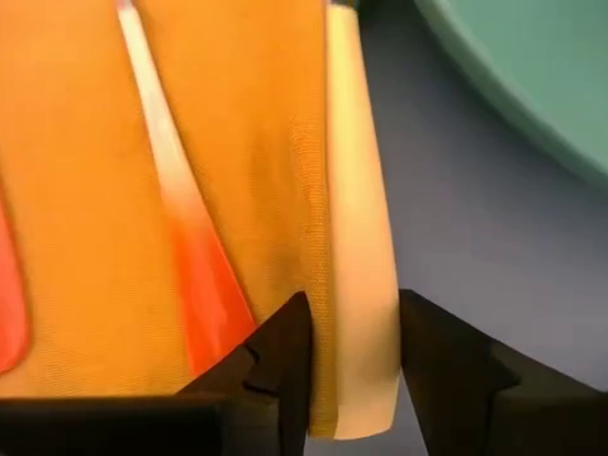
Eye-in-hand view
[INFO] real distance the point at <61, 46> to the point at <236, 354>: 10.9 centimetres
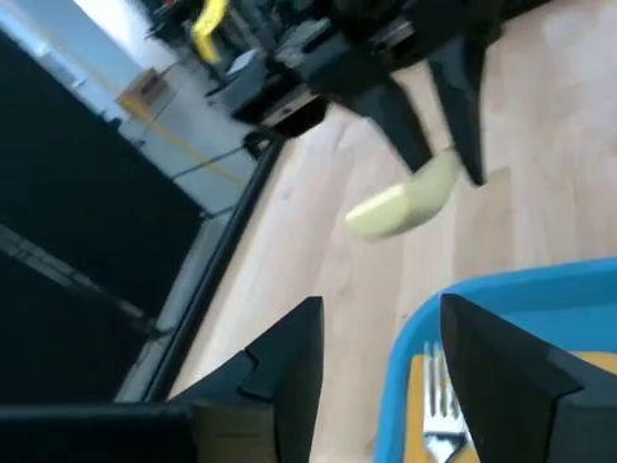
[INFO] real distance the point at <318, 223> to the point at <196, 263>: 229.6 centimetres
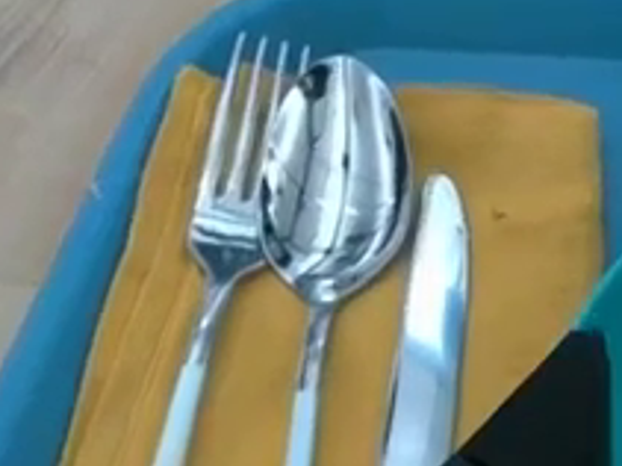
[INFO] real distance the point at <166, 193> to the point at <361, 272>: 5.8 centimetres
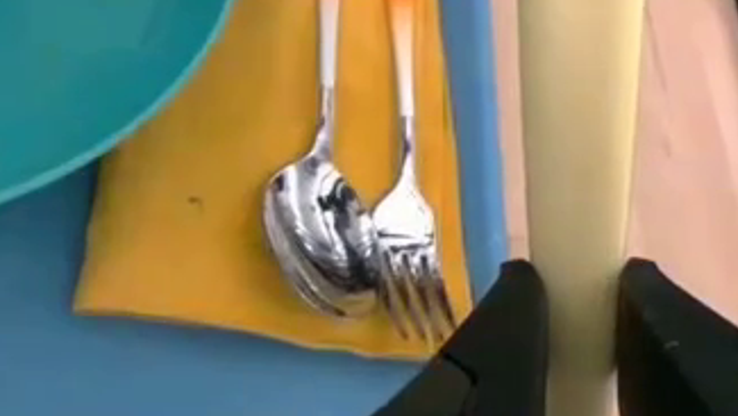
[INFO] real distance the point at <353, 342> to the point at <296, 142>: 7.2 centimetres
